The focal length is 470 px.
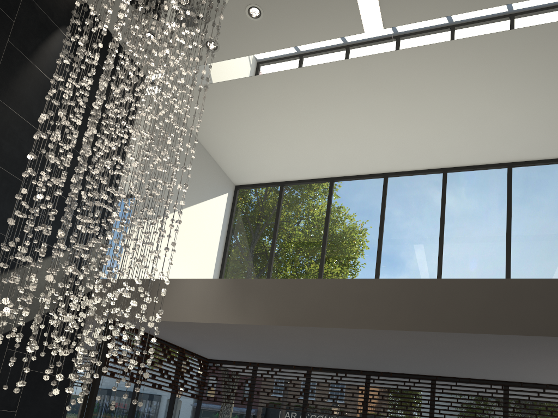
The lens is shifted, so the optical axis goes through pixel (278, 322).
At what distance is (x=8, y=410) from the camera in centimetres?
435

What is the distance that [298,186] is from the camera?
309 inches

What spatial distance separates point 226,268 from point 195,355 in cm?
163

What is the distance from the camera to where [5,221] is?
425cm

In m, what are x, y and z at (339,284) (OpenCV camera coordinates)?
(0.58, -0.36, 4.56)

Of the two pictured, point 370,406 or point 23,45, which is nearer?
point 23,45

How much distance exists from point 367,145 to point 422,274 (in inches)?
79.0

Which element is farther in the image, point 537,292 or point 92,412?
point 92,412

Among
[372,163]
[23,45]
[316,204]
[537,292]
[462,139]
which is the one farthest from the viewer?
[316,204]

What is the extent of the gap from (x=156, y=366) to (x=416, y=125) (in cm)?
467

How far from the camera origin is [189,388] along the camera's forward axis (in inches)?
282

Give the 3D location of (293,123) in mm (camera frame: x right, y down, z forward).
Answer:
(199, -2739, 6477)

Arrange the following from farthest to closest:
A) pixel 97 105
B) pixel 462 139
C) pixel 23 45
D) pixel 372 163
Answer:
pixel 372 163
pixel 462 139
pixel 23 45
pixel 97 105

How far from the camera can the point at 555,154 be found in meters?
6.37

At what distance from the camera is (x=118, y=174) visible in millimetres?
5576

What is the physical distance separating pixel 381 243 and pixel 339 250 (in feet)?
2.15

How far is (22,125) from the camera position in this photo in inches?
172

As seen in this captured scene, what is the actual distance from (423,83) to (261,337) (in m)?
3.51

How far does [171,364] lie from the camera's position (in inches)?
259

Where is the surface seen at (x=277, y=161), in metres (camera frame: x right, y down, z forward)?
(-0.03, -2.53, 7.41)

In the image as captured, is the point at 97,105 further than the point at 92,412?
No

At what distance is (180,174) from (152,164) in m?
2.78

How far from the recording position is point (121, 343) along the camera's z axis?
5712mm
